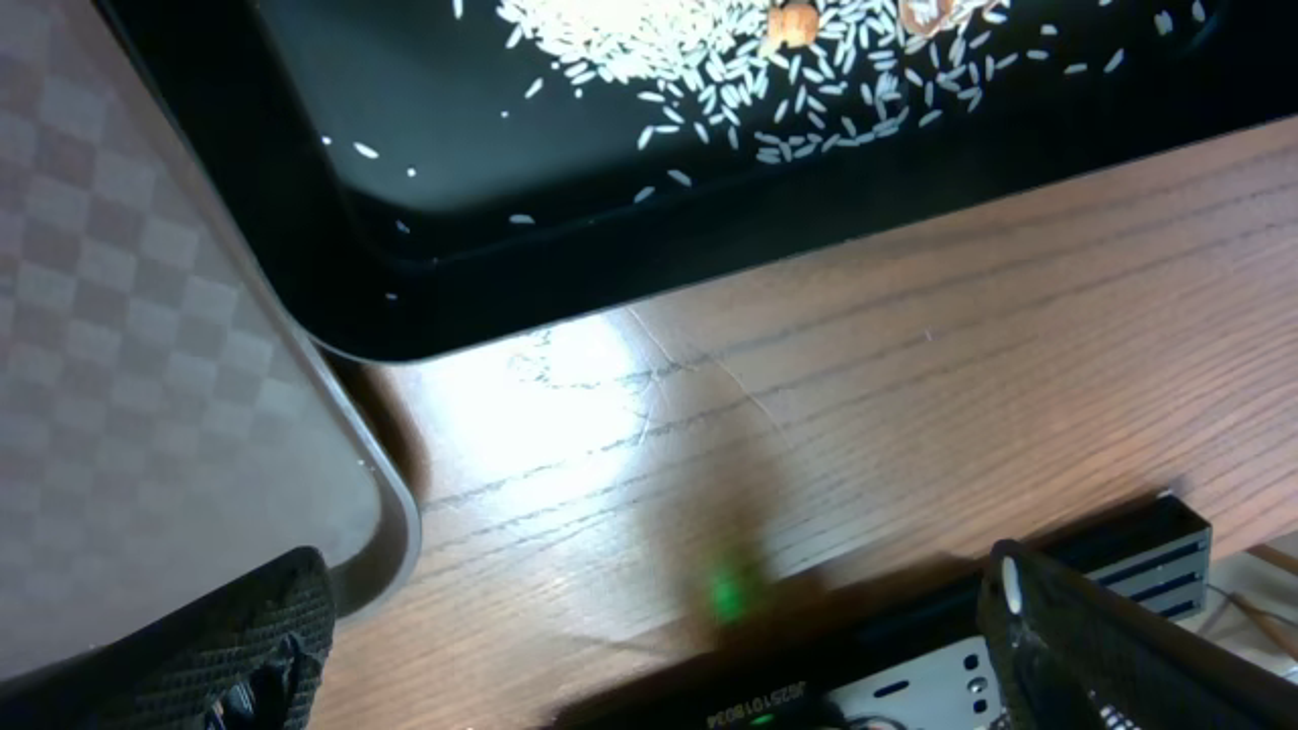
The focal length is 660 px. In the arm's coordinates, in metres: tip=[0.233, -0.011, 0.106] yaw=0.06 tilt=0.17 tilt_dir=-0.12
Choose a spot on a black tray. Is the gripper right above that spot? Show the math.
Black tray: at (408, 274)
Spot straight below the gripper: (581, 304)
Offset right in the image ≈ -0.048 m
Offset up in the image ≈ 0.013 m
Image right, in the arm's axes = (cos(yaw), sin(yaw)) = (cos(0.06), sin(0.06)) = (0.998, 0.060)
Image up, in the arm's axes = (-sin(yaw), cos(yaw)) = (-0.060, 0.998)
Move = offset right * image right + offset up * image up = -0.048 * (0.998, 0.060) + 0.013 * (-0.060, 0.998) = (-0.049, 0.010) m
Goal = tip + move = (0.233, -0.011) + (-0.049, 0.010) = (0.184, -0.001) m
Distance to move = sqrt((-0.049)^2 + 0.010^2) = 0.050 m
Lined up (within 0.02 m)? 0.050 >= 0.02, so no
